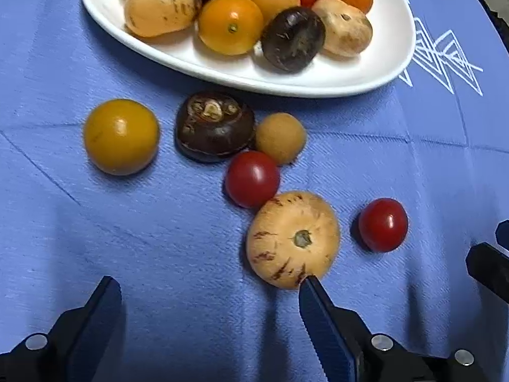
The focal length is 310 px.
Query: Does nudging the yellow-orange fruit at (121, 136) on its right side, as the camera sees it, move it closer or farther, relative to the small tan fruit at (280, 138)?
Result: farther
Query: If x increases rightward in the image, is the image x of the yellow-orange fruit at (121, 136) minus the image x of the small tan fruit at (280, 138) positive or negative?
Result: negative
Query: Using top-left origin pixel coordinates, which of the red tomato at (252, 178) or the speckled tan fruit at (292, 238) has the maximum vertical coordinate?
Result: the speckled tan fruit
